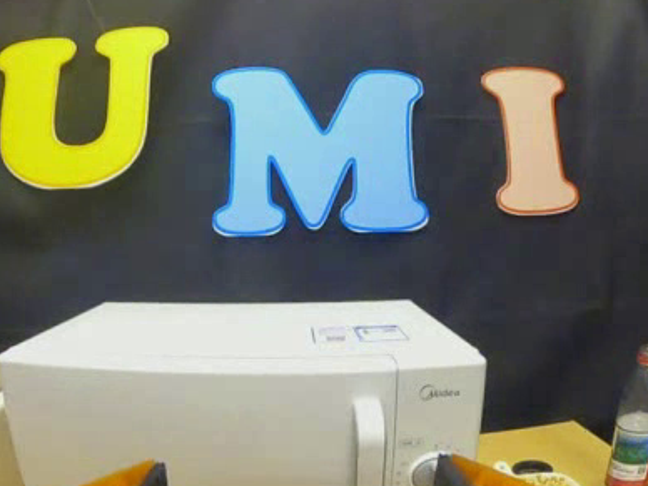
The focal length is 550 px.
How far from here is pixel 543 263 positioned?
2.809 feet

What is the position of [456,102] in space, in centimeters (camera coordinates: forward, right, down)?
(86.0, 22.0, -26.6)

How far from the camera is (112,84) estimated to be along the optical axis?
32.40 inches

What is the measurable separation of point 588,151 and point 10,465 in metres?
0.993

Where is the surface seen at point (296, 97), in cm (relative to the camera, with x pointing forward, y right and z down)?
(84.4, -4.3, -26.6)

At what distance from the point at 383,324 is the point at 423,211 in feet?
1.301

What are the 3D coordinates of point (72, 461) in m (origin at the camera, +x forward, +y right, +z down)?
(0.380, -0.204, 0.205)

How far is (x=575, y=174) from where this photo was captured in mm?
866

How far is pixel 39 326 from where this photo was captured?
0.799 metres

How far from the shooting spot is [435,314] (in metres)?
0.852

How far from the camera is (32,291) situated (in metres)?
0.800

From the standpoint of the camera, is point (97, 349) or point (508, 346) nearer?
point (97, 349)

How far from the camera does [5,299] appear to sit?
2.595 feet

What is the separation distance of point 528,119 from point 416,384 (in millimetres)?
660

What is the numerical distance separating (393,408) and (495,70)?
716mm

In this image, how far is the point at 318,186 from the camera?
2.777 ft

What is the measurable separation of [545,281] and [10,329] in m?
0.891

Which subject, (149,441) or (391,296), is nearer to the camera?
(149,441)

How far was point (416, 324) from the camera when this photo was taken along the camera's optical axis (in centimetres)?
50.4

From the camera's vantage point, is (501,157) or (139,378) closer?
(139,378)

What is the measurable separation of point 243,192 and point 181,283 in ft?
0.616
